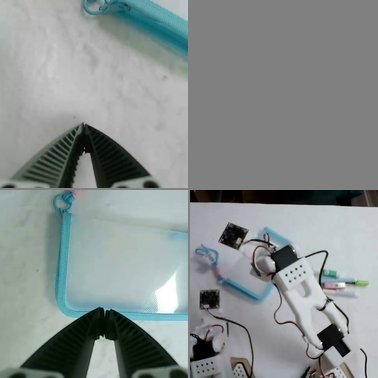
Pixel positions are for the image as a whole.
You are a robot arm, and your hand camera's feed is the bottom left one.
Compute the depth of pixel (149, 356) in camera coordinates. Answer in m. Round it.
0.09 m
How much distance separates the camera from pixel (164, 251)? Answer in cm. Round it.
27 cm
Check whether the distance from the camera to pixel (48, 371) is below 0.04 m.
no
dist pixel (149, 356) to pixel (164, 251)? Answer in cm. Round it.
22 cm
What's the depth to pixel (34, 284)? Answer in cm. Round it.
25 cm
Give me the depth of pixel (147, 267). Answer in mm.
271 mm
